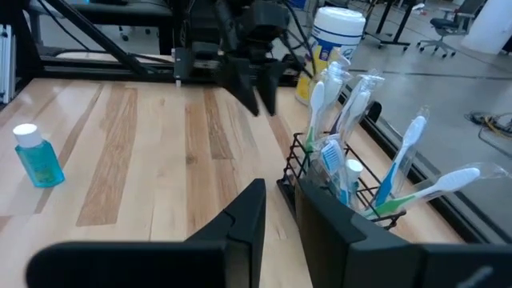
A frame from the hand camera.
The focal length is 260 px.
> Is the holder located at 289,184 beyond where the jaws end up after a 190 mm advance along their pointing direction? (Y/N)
Y
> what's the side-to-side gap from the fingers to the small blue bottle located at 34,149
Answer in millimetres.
To line the gripper up with the small blue bottle located at 34,149, it needs to move 285 mm to the left.
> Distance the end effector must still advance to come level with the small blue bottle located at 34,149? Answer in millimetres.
The fingertips would come level with the small blue bottle located at 34,149 after a forward move of 200 mm.
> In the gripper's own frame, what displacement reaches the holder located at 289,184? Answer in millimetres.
Using the gripper's own axes, the move from the fingertips to the holder located at 289,184 is 40 mm to the right, 143 mm down and 261 mm forward.
